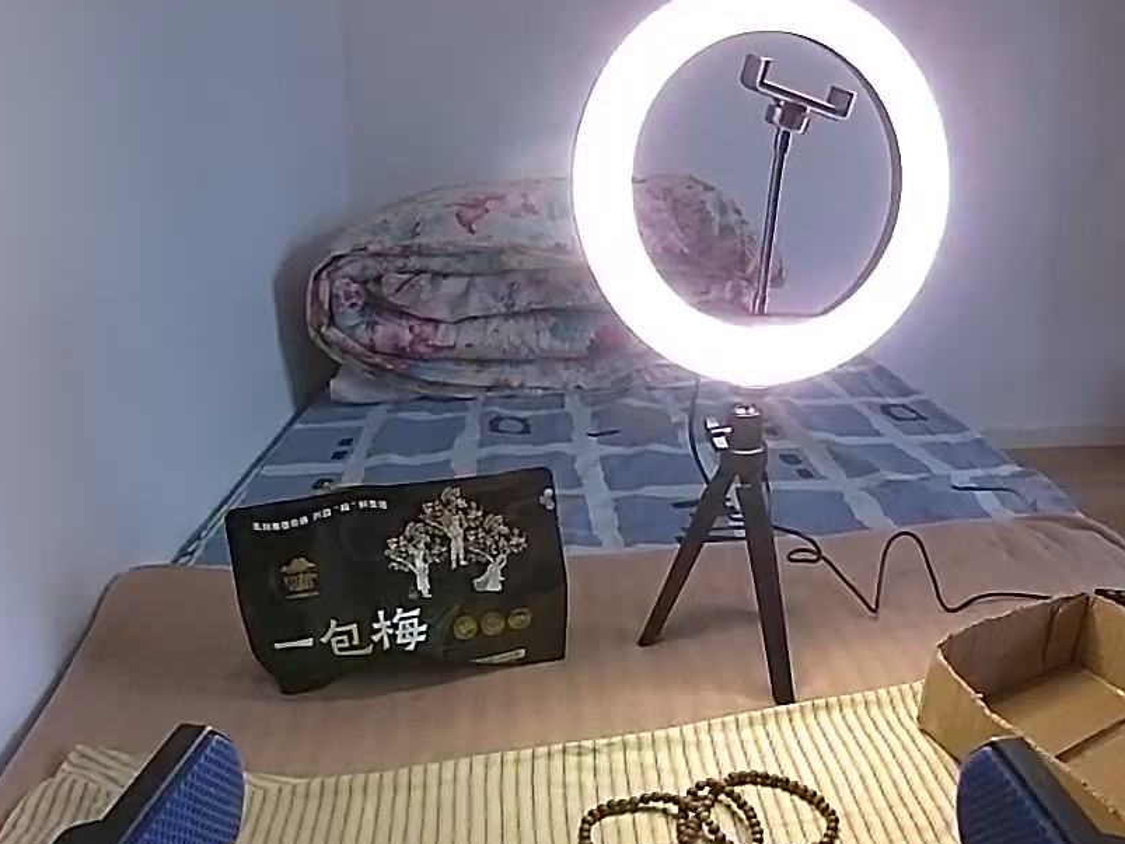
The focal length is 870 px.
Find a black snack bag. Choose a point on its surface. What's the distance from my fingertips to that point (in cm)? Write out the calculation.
Where the fingertips would meet: at (590, 718), depth ≈ 13.1 cm
Black snack bag: at (420, 572), depth ≈ 59.3 cm
Ahead = object depth − fingertip depth = 59.3 − 13.1 = 46.2 cm
Right of the fingertips ≈ -11.9 cm
Down from the fingertips ≈ 2.0 cm
Distance = √(ahead² + right² + down²) = √(46.2² + (-11.9)² + 2.0²) = 47.7 cm
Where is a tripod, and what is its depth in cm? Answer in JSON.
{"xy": [740, 446], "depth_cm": 57.4}
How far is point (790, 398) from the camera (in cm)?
132.7
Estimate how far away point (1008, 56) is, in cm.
160.1
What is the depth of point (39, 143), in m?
0.56
